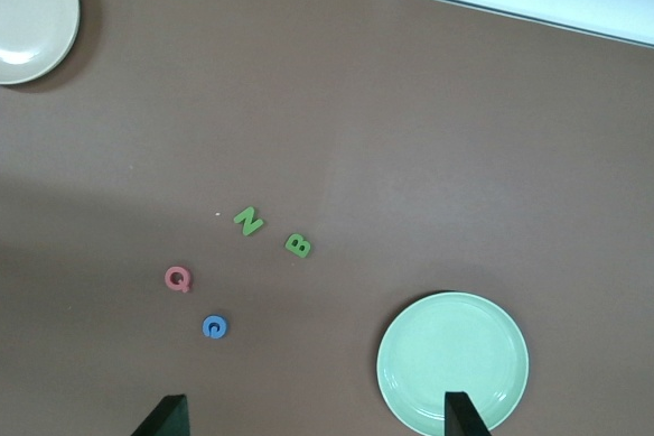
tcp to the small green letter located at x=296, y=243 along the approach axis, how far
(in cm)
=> around 42.3 cm
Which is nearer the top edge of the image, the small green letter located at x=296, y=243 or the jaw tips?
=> the small green letter located at x=296, y=243
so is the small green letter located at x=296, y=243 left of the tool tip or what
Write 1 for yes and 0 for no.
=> 1
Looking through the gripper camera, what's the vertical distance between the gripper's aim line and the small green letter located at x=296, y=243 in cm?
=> 1.0 cm up
